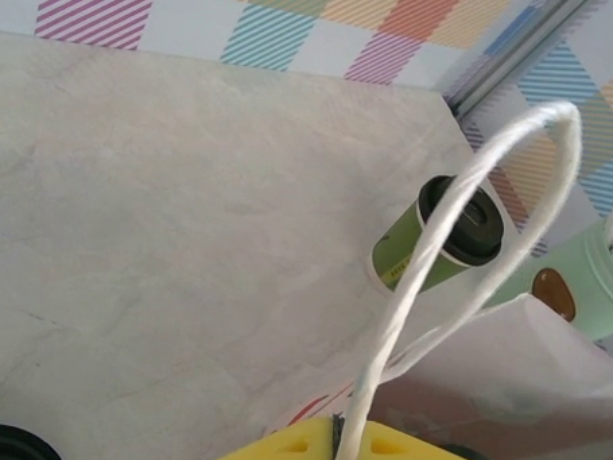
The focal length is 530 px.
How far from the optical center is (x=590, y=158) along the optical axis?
0.701m

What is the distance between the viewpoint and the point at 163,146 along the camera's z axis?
479 millimetres

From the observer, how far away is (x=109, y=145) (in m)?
0.451

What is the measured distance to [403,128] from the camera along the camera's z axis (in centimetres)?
69.4

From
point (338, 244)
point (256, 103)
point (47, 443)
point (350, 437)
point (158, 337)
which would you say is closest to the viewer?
point (350, 437)

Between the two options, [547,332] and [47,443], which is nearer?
[547,332]

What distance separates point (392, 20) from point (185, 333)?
438 mm

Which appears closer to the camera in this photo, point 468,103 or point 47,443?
point 47,443

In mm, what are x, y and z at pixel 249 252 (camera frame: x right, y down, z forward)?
(-49, 20, 464)

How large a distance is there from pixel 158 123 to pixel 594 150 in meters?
0.564

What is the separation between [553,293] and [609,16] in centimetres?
40.5

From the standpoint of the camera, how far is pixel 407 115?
28.22 inches

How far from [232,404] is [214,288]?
0.094m

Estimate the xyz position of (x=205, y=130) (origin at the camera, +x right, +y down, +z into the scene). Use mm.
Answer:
(-96, -95, 514)

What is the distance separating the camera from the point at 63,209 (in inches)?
15.78

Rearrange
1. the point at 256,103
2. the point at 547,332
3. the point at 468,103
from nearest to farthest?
the point at 547,332 < the point at 256,103 < the point at 468,103

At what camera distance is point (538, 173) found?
2.495ft

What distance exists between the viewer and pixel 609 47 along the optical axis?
674 mm

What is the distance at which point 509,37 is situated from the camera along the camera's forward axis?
742mm

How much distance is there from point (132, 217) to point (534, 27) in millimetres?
602

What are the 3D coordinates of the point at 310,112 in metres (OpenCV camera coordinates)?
(0.005, -0.134, 0.612)

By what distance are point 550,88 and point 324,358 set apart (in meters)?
0.543

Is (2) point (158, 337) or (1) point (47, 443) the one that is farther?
(2) point (158, 337)
